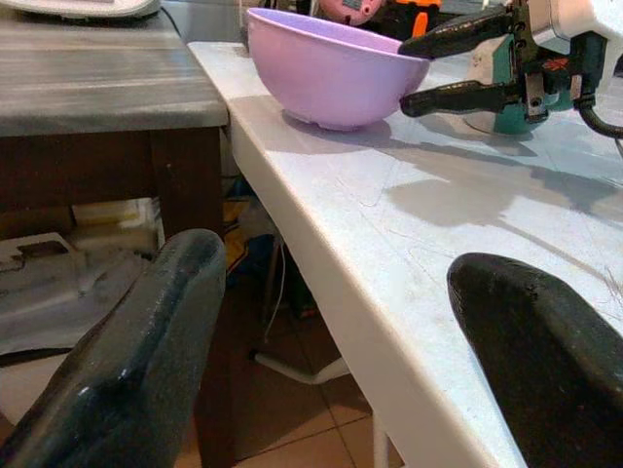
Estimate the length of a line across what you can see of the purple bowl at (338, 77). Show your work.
Physical span ~ 12.0 cm
Edge pixels: (251, 55), (405, 94)
Apparent span = sqrt((405 - 251)**2 + (94 - 55)**2) = 159 px
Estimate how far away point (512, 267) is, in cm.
8.6
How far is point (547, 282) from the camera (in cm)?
7.6
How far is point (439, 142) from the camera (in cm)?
32.4
